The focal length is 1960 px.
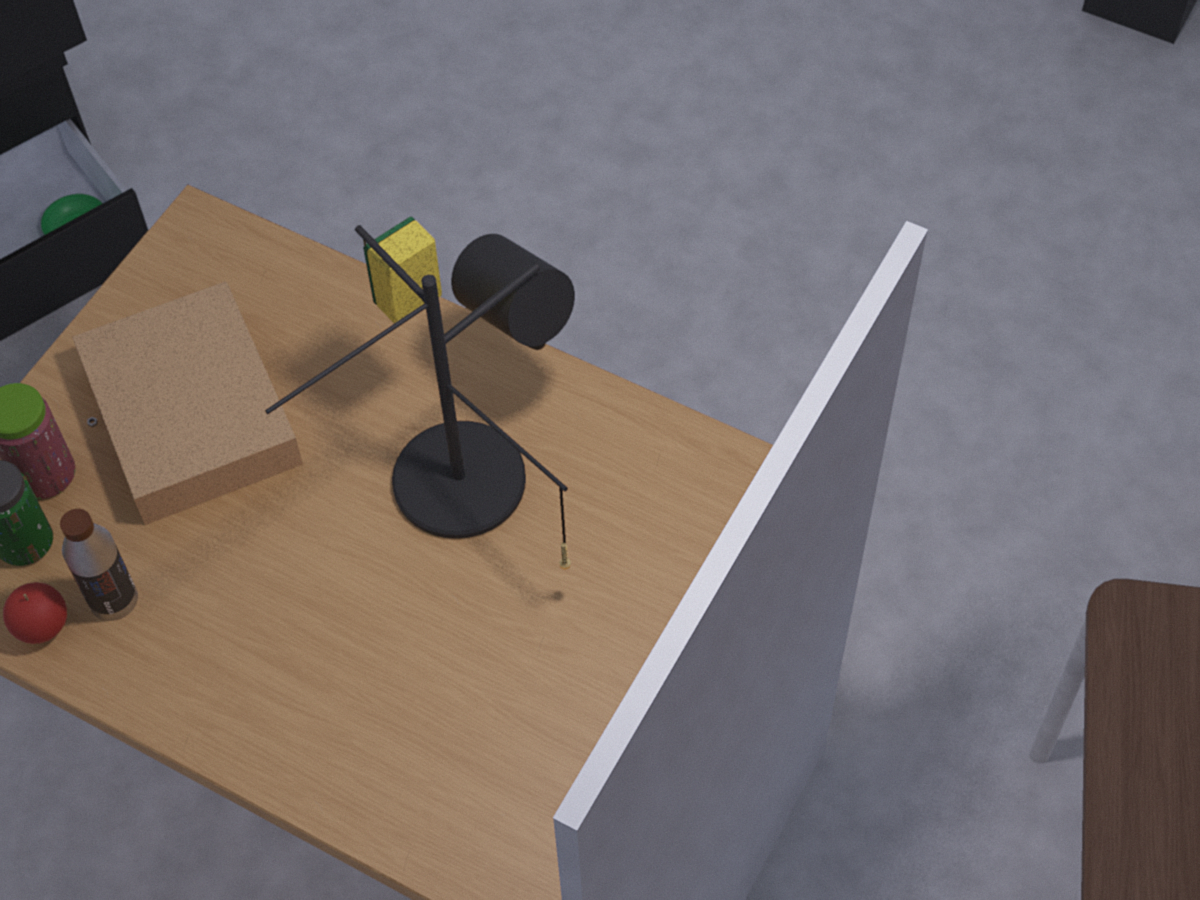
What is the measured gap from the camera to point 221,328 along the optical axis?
2.125m

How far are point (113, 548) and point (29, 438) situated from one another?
0.527ft

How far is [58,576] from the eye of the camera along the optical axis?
6.654 feet

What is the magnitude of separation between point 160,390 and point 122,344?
0.077m

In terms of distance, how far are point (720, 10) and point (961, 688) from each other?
1.328m

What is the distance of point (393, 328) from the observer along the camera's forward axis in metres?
1.788

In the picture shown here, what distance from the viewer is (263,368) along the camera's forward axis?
209.6 cm

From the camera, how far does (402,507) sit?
2.050 m

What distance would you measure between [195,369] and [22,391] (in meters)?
0.189

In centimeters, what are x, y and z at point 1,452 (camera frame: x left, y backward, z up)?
(61.3, -200.2, -0.3)

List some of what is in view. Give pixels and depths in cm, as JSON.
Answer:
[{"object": "bottle", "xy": [97, 566], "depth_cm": 190.8}, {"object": "sponge", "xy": [411, 258], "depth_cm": 185.9}]

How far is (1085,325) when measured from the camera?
9.955ft

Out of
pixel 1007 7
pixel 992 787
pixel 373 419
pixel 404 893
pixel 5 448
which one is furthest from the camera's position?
pixel 1007 7

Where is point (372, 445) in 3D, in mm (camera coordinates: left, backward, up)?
(245, -2106, 5)

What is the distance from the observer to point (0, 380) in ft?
9.898

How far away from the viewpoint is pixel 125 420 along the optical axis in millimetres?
2064

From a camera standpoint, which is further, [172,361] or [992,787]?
[992,787]
